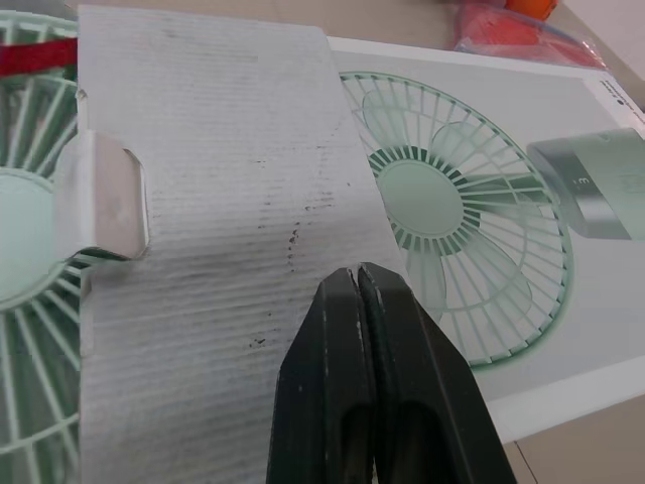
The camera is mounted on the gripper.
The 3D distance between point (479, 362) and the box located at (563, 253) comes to 5.6 centimeters.
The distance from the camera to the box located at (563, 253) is 12.8 centimeters.
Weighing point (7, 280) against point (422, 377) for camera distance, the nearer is point (422, 377).
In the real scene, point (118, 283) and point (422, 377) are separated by 6.8 centimeters, point to point.
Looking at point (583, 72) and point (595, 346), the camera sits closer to point (595, 346).
